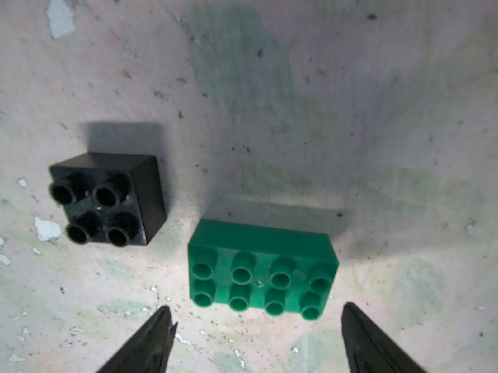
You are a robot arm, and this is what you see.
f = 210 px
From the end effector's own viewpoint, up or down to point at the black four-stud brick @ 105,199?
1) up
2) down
1)
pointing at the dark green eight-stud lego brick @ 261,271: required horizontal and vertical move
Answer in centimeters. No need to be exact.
Right 0 cm, up 2 cm.
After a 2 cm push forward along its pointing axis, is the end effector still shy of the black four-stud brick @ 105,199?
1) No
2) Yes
1)
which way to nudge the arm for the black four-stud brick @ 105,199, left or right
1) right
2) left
2)
